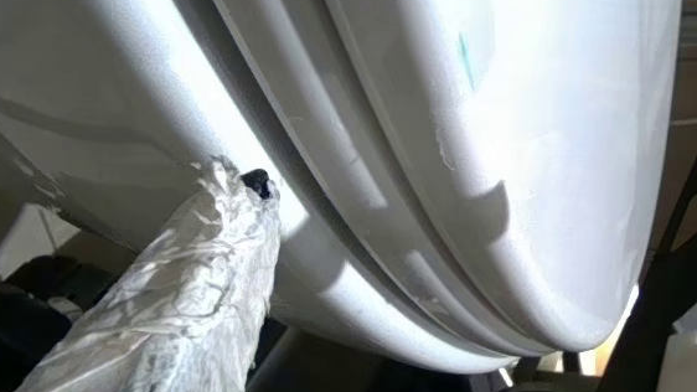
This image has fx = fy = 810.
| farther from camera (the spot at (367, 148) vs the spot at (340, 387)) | The spot at (340, 387) |
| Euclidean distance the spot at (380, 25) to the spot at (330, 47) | 10 mm |
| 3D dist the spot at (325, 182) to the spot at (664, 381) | 322 mm |
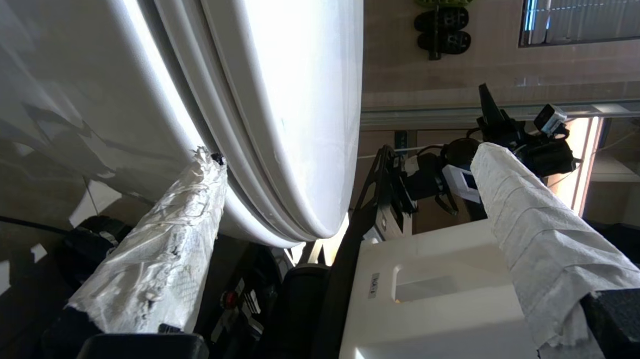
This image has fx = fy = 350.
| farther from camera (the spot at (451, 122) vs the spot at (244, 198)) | The spot at (451, 122) |
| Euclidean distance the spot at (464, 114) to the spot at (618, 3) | 907 mm |
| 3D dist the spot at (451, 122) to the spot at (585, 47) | 816 mm |
